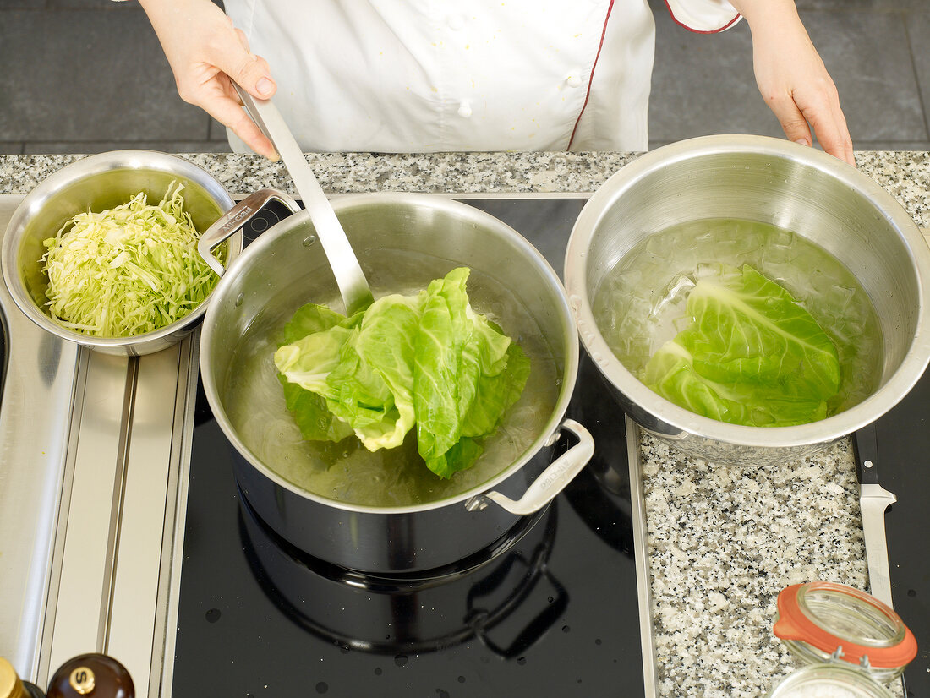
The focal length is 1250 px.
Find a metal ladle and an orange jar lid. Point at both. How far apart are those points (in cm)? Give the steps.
Metal ladle: at (314, 204), depth ≈ 92.5 cm
Orange jar lid: at (844, 626), depth ≈ 87.1 cm
Difference in the image plane ≈ 48.1 cm
Depth difference = 92.5 − 87.1 = 5.4 cm
Total distance = √(difference in the image plane² + depth difference²) = √(48.1² + 5.4²) = 48.4 cm
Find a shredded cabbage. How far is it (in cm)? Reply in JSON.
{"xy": [128, 268], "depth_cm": 104.1}
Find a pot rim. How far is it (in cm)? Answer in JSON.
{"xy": [375, 200], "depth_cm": 97.1}
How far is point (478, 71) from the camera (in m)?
1.170
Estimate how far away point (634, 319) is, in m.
1.037
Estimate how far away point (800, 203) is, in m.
1.034
